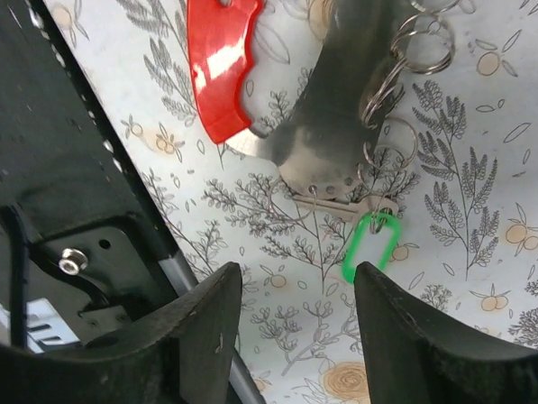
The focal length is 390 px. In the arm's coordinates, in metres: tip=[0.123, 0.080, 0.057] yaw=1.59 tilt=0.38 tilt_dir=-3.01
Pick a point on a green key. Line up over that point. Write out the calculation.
Green key: at (371, 243)
Going straight down, the gripper lands at: (303, 204)
Error right in the image ≈ 0.036 m
Error up in the image ≈ -0.022 m
Image right, in the arm's axes = (cos(yaw), sin(yaw)) = (cos(1.59), sin(1.59)) = (-0.019, 1.000)
Image up, in the arm's axes = (-sin(yaw), cos(yaw)) = (-1.000, -0.019)
Move = error right · image right + error up · image up = 0.036 · (-0.019, 1.000) + (-0.022) · (-1.000, -0.019) = (0.021, 0.036) m
Target = tip + move = (0.123, 0.080) + (0.021, 0.036) = (0.144, 0.116) m
Distance to move = √(0.021² + 0.036²) = 0.042 m
Lined up before the move (within 0.02 m)? 0.042 ≥ 0.02, so no
